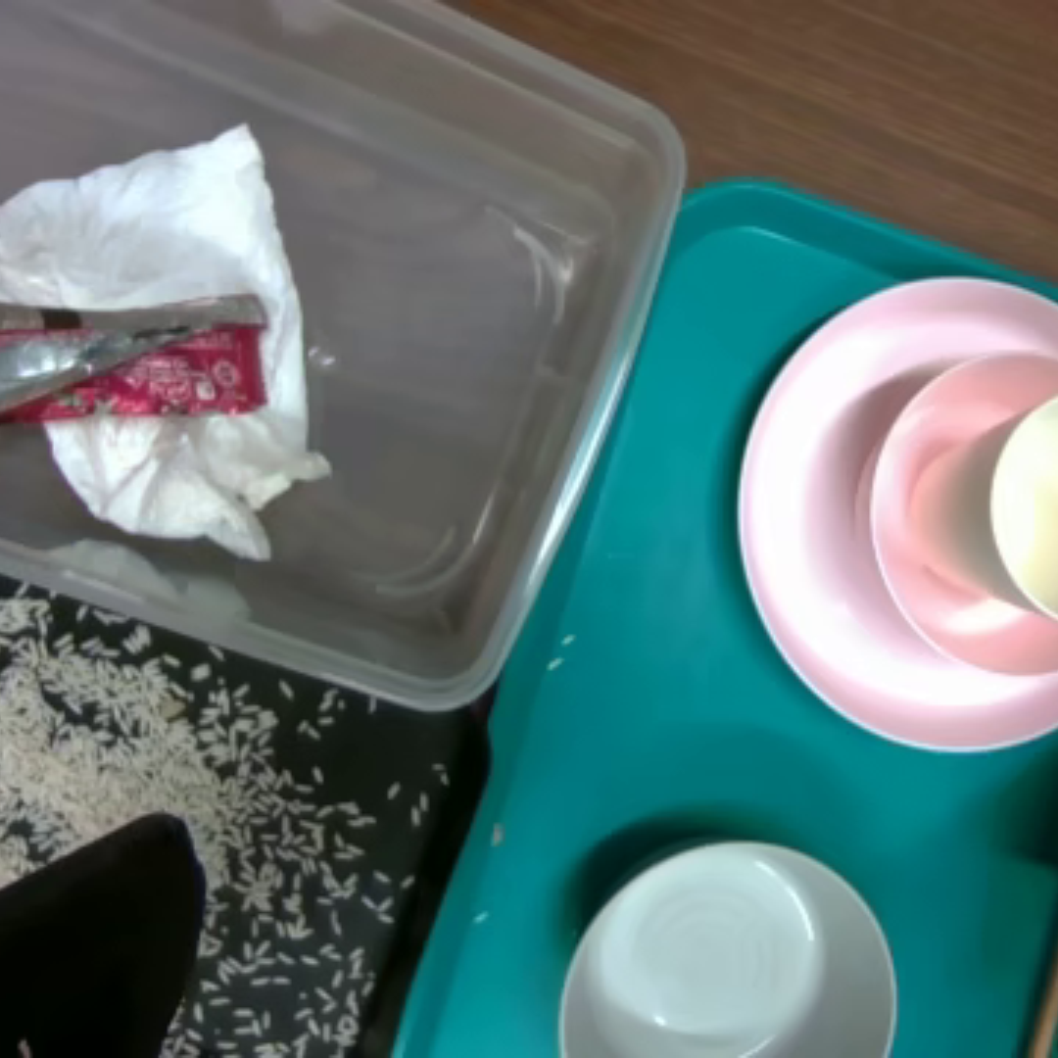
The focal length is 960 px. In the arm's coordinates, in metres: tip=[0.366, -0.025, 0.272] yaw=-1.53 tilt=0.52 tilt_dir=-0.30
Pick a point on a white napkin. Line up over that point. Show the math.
White napkin: pixel (151, 233)
Going straight down, the gripper lands at: (526, 641)
Error right in the image ~ -0.128 m
Error up in the image ~ 0.139 m
Image right, in the arm's axes = (cos(yaw), sin(yaw)) = (cos(-1.53), sin(-1.53)) = (0.041, -0.999)
Image up, in the arm's axes = (-sin(yaw), cos(yaw)) = (0.999, 0.041)
Move = error right * image right + error up * image up = -0.128 * (0.041, -0.999) + 0.139 * (0.999, 0.041) = (0.134, 0.134) m
Target = tip + move = (0.366, -0.025) + (0.134, 0.134) = (0.500, 0.109) m
Length of the move = sqrt(0.134**2 + 0.134**2) = 0.190 m
Lined up before the move (within 0.02 m)? 0.190 >= 0.02, so no
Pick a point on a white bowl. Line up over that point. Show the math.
White bowl: pixel (733, 959)
Going straight down, the gripper lands at: (526, 641)
Error right in the image ~ 0.082 m
Error up in the image ~ -0.125 m
Image right, in the arm's axes = (cos(yaw), sin(yaw)) = (cos(-1.53), sin(-1.53)) = (0.041, -0.999)
Image up, in the arm's axes = (-sin(yaw), cos(yaw)) = (0.999, 0.041)
Move = error right * image right + error up * image up = 0.082 * (0.041, -0.999) + (-0.125) * (0.999, 0.041) = (-0.122, -0.087) m
Target = tip + move = (0.366, -0.025) + (-0.122, -0.087) = (0.244, -0.112) m
Length of the move = sqrt((-0.122)**2 + (-0.087)**2) = 0.150 m
Lined up before the move (within 0.02 m)? 0.150 >= 0.02, so no
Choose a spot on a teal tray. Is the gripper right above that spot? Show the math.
Teal tray: pixel (668, 745)
Going straight down, the gripper lands at: (526, 641)
Error right in the image ~ 0.056 m
Error up in the image ~ -0.041 m
Image right, in the arm's axes = (cos(yaw), sin(yaw)) = (cos(-1.53), sin(-1.53)) = (0.041, -0.999)
Image up, in the arm's axes = (-sin(yaw), cos(yaw)) = (0.999, 0.041)
Move = error right * image right + error up * image up = 0.056 * (0.041, -0.999) + (-0.041) * (0.999, 0.041) = (-0.039, -0.058) m
Target = tip + move = (0.366, -0.025) + (-0.039, -0.058) = (0.327, -0.083) m
Length of the move = sqrt((-0.039)**2 + (-0.058)**2) = 0.070 m
Lined up (within 0.02 m)? 0.070 >= 0.02, so no
